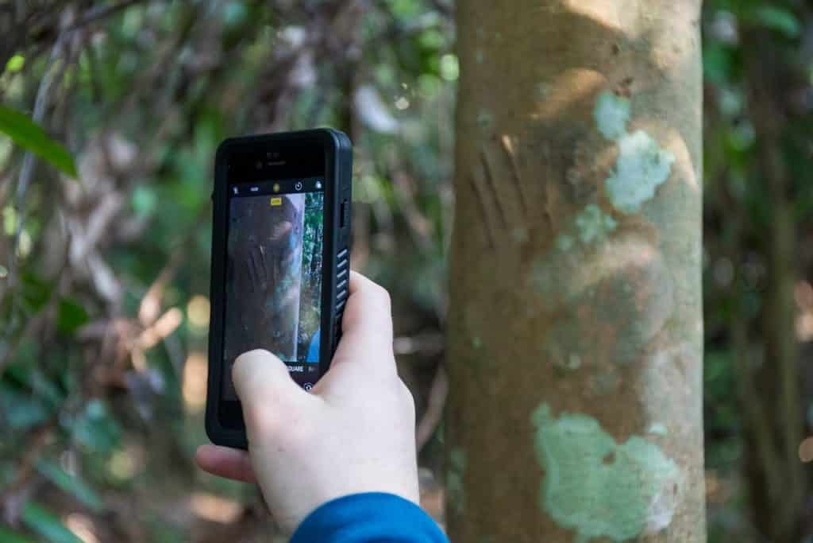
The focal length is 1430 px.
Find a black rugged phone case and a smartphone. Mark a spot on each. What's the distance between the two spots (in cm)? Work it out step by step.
Black rugged phone case: pixel (330, 261), depth ≈ 62.3 cm
Smartphone: pixel (276, 261), depth ≈ 65.0 cm
Difference in the image plane ≈ 2.6 cm
Depth difference = 65.0 - 62.3 = 2.7 cm
Distance = √(difference in the image plane² + depth difference²) = √(2.6² + 2.7²) = 3.7 cm
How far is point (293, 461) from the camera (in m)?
0.532
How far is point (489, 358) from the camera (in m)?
0.732
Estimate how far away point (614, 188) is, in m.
0.712
